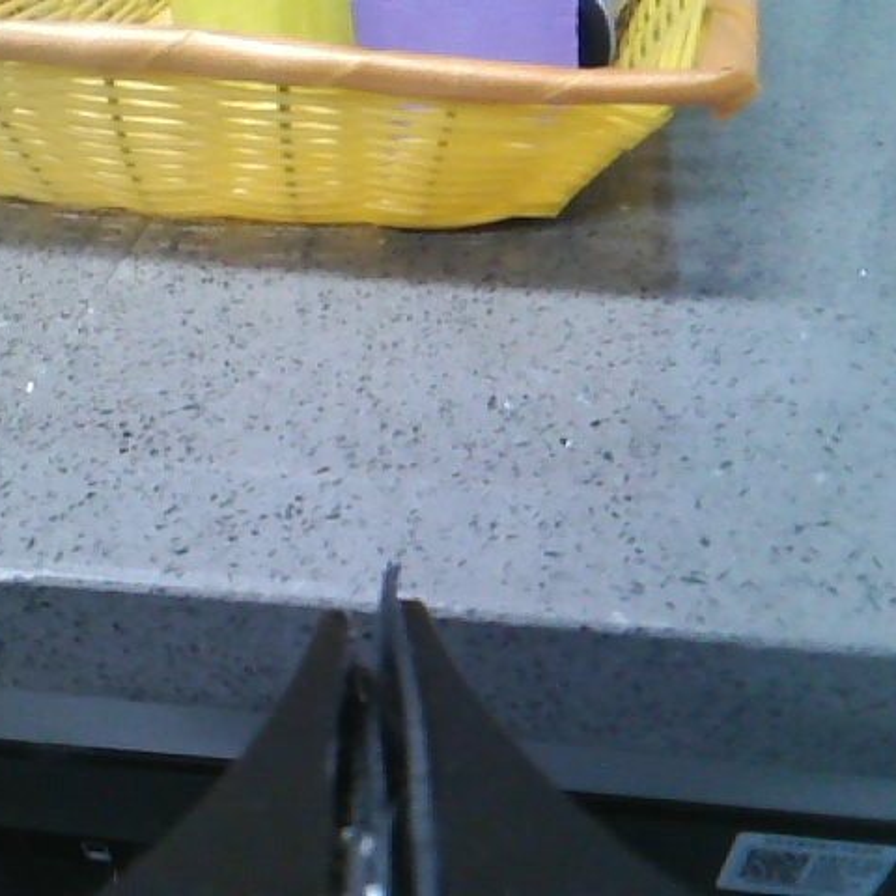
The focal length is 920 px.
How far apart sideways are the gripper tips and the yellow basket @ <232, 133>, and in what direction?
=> Probably 3.7cm left.
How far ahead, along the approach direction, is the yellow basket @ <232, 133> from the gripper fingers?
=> About 15.4cm along the axis.
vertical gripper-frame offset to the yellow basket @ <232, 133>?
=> Estimate: 5.8cm up.
